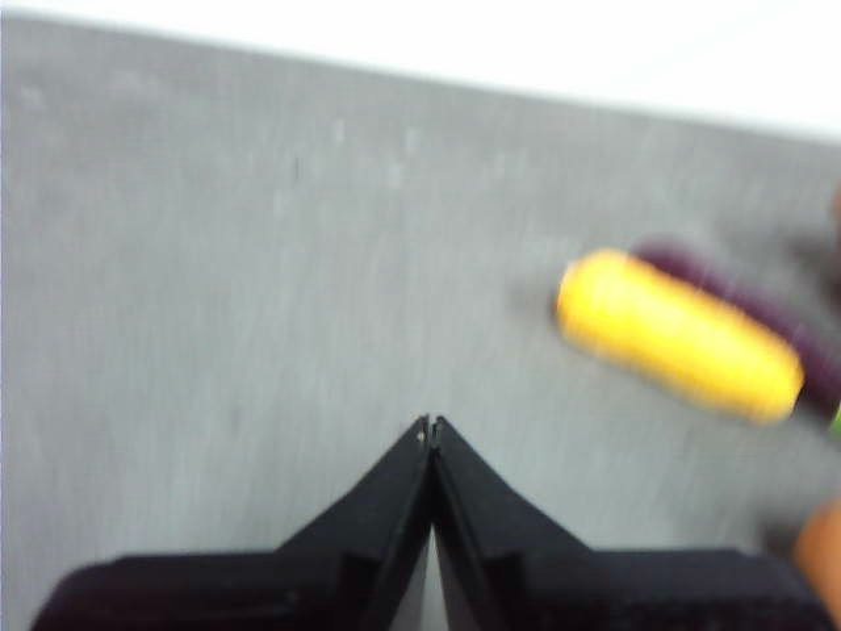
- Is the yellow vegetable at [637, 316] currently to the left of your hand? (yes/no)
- No
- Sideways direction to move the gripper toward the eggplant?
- Right
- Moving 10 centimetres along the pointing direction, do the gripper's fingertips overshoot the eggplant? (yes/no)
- No
